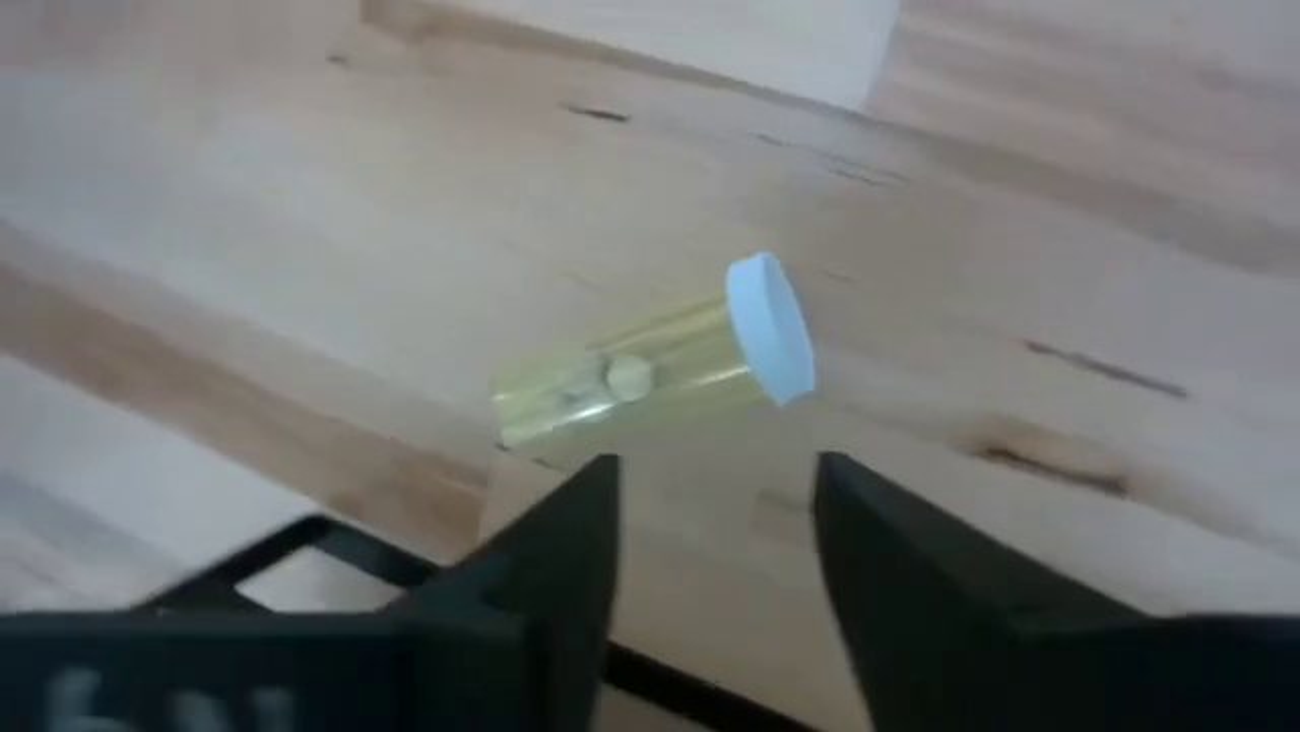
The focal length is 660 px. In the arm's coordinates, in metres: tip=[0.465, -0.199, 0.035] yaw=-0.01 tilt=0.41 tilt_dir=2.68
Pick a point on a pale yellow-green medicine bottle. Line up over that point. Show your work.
Pale yellow-green medicine bottle: pixel (716, 356)
Going straight down, the gripper lands at: (762, 428)
Error right in the picture ≈ -0.009 m
Error up in the picture ≈ 0.015 m
Picture right, in the arm's axes = (cos(yaw), sin(yaw)) = (cos(-0.01), sin(-0.01)) = (1.000, -0.010)
Picture up, in the arm's axes = (-sin(yaw), cos(yaw)) = (0.010, 1.000)
Move = error right · picture right + error up · picture up = -0.009 · (1.000, -0.010) + 0.015 · (0.010, 1.000) = (-0.009, 0.015) m
New position = tip + move = (0.465, -0.199) + (-0.009, 0.015) = (0.456, -0.184) m
Length of the move = √((-0.009)² + 0.015²) = 0.017 m
Lined up already (within 0.02 m)? 0.017 < 0.02, so yes
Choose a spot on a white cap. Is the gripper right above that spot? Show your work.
White cap: pixel (768, 326)
Going straight down, the gripper lands at: (762, 428)
Error right in the picture ≈ 0.005 m
Error up in the picture ≈ 0.024 m
Picture right, in the arm's axes = (cos(yaw), sin(yaw)) = (cos(-0.01), sin(-0.01)) = (1.000, -0.010)
Picture up, in the arm's axes = (-sin(yaw), cos(yaw)) = (0.010, 1.000)
Move = error right · picture right + error up · picture up = 0.005 · (1.000, -0.010) + 0.024 · (0.010, 1.000) = (0.005, 0.024) m
New position = tip + move = (0.465, -0.199) + (0.005, 0.024) = (0.470, -0.175) m
Length of the move = √(0.005² + 0.024²) = 0.025 m
Lined up (within 0.02 m)? 0.025 ≥ 0.02, so no
